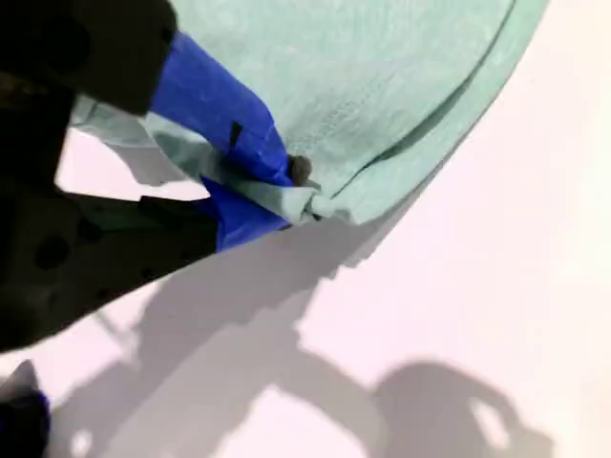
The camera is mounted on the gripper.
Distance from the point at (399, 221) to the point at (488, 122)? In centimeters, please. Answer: 4.2 cm
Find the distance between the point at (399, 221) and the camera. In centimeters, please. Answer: 12.7 cm
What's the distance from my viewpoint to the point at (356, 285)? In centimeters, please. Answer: 12.8 cm
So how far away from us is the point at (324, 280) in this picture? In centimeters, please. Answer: 13.1 cm
